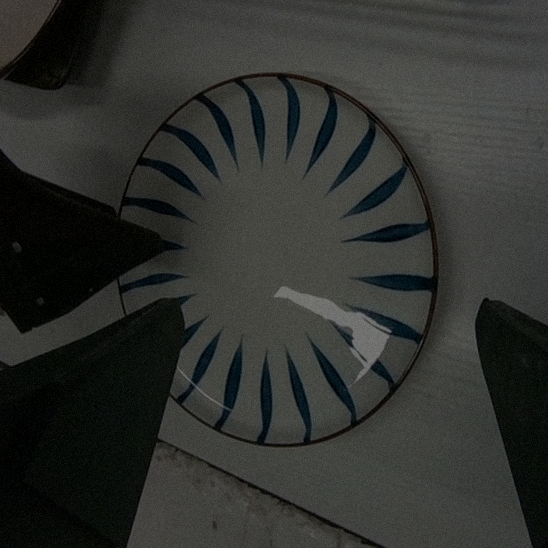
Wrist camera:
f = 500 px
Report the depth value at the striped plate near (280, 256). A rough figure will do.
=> ~0.29 m
